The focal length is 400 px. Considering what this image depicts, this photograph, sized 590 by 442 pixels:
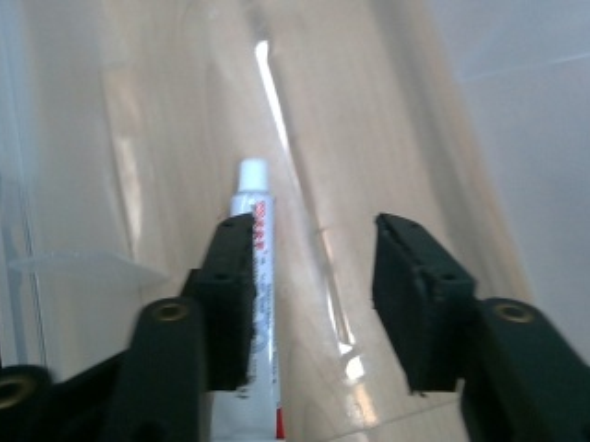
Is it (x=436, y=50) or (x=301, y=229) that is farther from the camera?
(x=436, y=50)

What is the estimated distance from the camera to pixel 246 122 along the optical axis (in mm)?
211

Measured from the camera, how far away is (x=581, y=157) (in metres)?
0.229

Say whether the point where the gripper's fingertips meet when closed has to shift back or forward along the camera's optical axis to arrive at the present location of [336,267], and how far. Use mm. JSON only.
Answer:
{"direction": "forward", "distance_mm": 88}

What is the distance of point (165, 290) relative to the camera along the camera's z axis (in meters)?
0.190

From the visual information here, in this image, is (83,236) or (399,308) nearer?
(399,308)

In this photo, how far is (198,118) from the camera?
0.209 metres

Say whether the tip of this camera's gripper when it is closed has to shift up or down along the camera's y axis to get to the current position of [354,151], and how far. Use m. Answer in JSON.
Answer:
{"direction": "up", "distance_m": 0.043}

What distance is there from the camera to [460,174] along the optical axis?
0.218 meters

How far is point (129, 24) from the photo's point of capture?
8.50 inches

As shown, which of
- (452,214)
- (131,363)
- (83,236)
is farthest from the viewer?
(452,214)

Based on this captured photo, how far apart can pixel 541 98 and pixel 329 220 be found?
0.477ft

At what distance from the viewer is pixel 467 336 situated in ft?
0.245

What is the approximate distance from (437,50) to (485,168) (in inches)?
2.91

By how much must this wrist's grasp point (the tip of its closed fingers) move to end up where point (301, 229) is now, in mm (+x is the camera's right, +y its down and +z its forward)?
(-2, -2, 90)

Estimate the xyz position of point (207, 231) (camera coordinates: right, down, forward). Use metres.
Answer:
(-0.044, 0.005, 0.198)

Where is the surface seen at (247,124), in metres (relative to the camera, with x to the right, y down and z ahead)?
(-0.025, -0.051, 0.211)

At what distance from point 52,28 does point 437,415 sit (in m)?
0.281

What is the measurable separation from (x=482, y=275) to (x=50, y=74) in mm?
248

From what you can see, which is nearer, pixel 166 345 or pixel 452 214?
pixel 166 345

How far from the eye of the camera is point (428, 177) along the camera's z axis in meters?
0.216

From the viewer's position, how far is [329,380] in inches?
7.45

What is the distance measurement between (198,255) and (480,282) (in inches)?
5.62

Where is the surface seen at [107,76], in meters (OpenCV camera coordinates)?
(-0.100, -0.077, 0.209)

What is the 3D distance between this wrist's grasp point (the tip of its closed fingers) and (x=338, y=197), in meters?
0.099

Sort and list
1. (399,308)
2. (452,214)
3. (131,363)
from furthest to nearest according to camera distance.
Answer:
(452,214)
(399,308)
(131,363)

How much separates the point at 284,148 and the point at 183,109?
0.188ft
